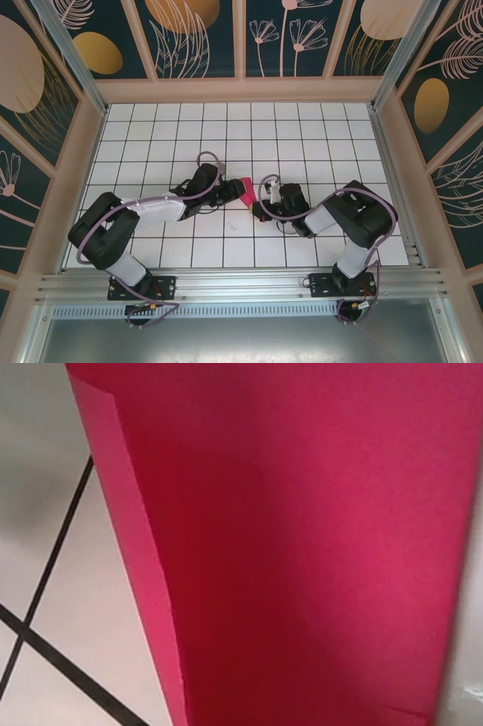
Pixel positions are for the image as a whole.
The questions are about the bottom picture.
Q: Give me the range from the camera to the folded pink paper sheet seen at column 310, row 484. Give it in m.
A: roughly 0.108 m
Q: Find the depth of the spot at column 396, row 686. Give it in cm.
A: roughly 8.9 cm
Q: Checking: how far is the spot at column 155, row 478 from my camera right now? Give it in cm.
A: roughly 13.4 cm
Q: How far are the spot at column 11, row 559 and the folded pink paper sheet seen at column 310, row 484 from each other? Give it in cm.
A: roughly 10.9 cm
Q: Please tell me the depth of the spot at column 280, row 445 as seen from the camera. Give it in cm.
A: roughly 11.5 cm
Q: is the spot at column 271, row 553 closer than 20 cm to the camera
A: yes
